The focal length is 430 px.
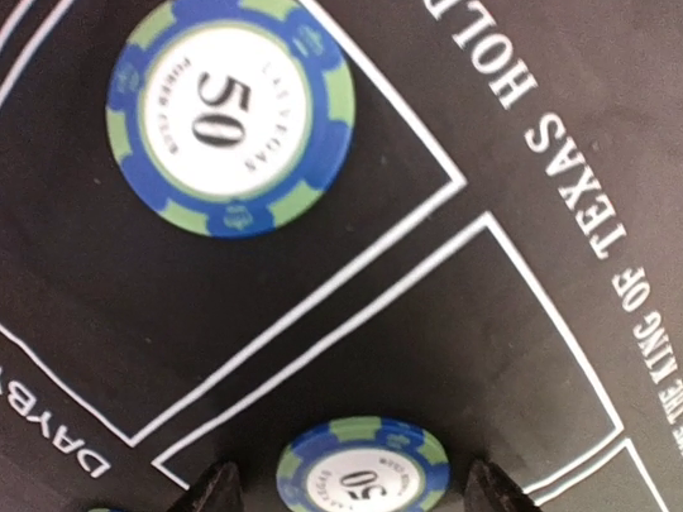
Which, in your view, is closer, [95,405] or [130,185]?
[130,185]

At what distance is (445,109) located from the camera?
0.06 metres

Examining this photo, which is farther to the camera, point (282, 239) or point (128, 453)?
point (128, 453)

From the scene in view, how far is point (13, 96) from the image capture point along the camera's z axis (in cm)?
6.1

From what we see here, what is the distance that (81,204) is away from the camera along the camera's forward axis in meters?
0.07

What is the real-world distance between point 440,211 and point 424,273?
0.44 inches

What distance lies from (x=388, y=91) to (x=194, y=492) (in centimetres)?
8.3

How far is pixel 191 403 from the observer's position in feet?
0.27

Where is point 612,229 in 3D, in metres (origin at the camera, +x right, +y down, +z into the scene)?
(0.050, -0.005, 0.068)

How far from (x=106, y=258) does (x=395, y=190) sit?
0.175 ft

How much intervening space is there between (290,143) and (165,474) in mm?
86

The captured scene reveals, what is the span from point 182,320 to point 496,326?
0.06m

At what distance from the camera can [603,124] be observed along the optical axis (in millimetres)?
62

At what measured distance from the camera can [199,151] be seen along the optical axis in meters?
0.06

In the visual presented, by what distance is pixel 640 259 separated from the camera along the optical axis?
0.07 meters

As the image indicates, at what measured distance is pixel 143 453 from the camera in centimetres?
9.0

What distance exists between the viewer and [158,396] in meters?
0.08

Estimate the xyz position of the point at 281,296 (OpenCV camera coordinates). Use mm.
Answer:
(-10, 7, 74)

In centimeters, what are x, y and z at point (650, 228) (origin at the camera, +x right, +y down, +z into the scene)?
(5.9, -0.6, 6.8)

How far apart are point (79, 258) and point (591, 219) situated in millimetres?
95

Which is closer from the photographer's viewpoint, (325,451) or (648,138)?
(648,138)
